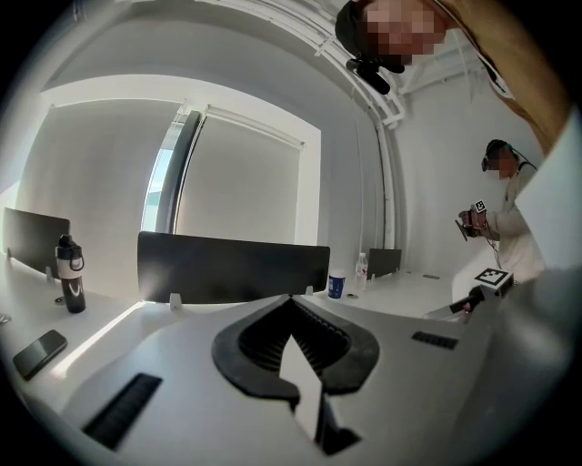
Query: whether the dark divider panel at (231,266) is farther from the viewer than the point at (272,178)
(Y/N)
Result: N
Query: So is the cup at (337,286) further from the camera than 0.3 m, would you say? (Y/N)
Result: Y
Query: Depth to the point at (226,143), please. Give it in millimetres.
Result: 661 mm
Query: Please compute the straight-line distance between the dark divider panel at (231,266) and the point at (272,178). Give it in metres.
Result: 0.589 m
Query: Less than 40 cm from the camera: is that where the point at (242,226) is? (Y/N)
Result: N
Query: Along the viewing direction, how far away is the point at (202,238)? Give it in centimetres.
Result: 40.3 cm
